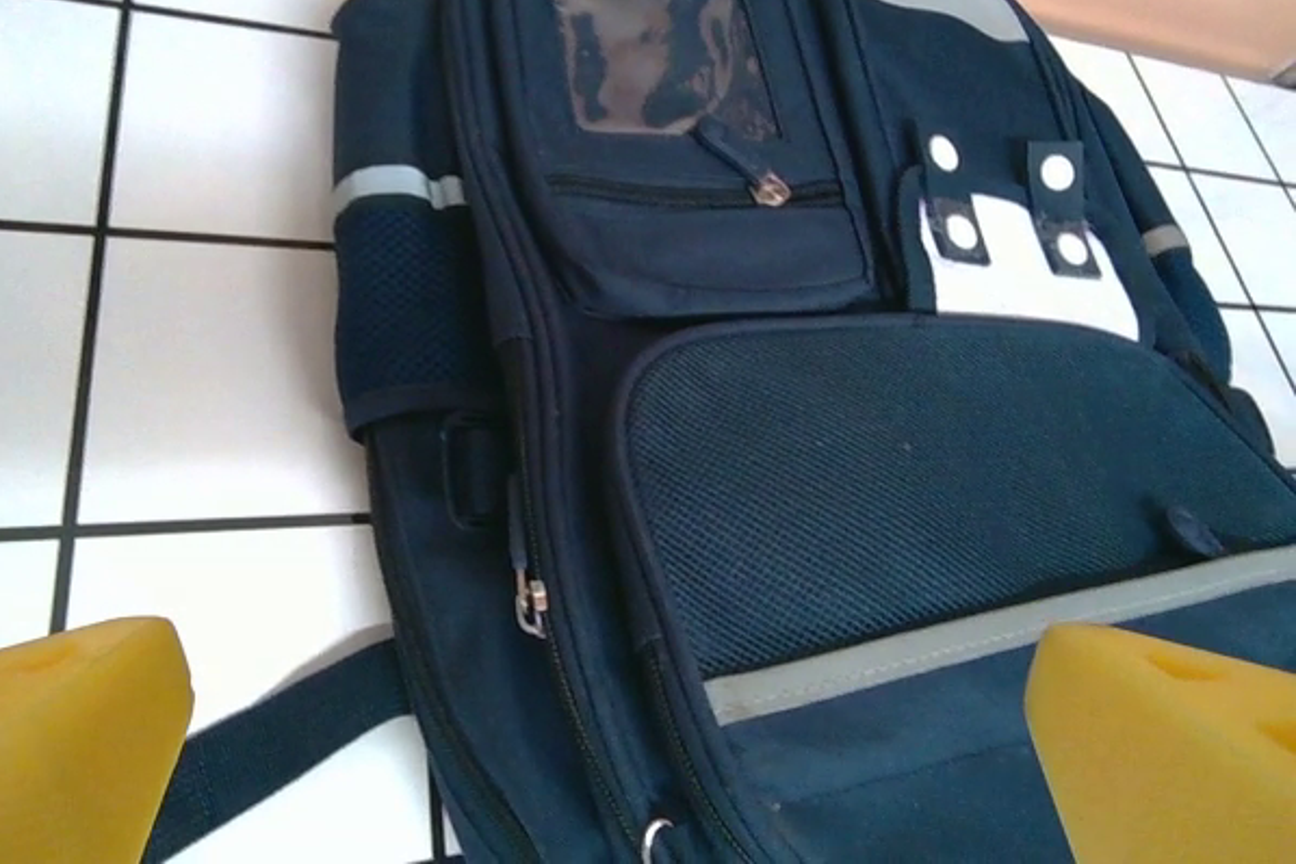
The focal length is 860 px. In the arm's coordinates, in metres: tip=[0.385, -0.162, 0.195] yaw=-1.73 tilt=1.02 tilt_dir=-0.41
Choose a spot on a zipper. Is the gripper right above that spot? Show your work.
Zipper: at (822, 193)
Spot straight below the gripper: (367, 760)
Offset right in the picture ≈ 0.121 m
Offset up in the picture ≈ 0.176 m
Picture right, in the arm's axes = (cos(yaw), sin(yaw)) = (cos(-1.73), sin(-1.73)) = (-0.159, -0.987)
Picture up, in the arm's axes = (-sin(yaw), cos(yaw)) = (0.987, -0.159)
Move = offset right × picture right + offset up × picture up = 0.121 × (-0.159, -0.987) + 0.176 × (0.987, -0.159) = (0.154, -0.147) m
New position = tip + move = (0.385, -0.162) + (0.154, -0.147) = (0.539, -0.309) m
Length of the move = √(0.154² + (-0.147)²) = 0.213 m
Lined up (within 0.02 m)? 0.213 ≥ 0.02, so no
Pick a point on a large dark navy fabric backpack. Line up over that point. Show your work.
Large dark navy fabric backpack: at (783, 349)
Spot straight below the gripper: (367, 760)
Offset right in the picture ≈ 0.088 m
Offset up in the picture ≈ 0.101 m
Picture right, in the arm's axes = (cos(yaw), sin(yaw)) = (cos(-1.73), sin(-1.73)) = (-0.159, -0.987)
Picture up, in the arm's axes = (-sin(yaw), cos(yaw)) = (0.987, -0.159)
Move = offset right × picture right + offset up × picture up = 0.088 × (-0.159, -0.987) + 0.101 × (0.987, -0.159) = (0.086, -0.103) m
New position = tip + move = (0.385, -0.162) + (0.086, -0.103) = (0.471, -0.265) m
Length of the move = √(0.086² + (-0.103)²) = 0.134 m
Lined up before the move (within 0.02 m)? 0.134 ≥ 0.02, so no
